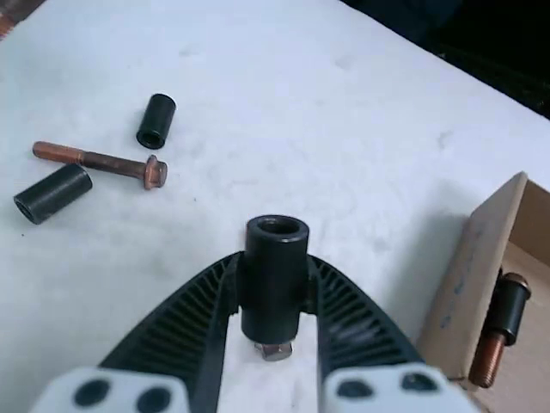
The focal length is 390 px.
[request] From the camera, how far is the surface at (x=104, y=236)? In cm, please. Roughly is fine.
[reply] The surface at (x=104, y=236) sits about 21 cm away.
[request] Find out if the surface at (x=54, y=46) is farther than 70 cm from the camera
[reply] Nope.
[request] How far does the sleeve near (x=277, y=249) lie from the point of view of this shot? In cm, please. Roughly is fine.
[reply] Roughly 11 cm.
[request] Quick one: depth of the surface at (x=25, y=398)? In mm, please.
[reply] Maybe 162 mm.
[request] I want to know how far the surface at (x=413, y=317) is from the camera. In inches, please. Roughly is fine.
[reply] 9 in from the camera.
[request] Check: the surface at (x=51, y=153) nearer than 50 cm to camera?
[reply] Yep.
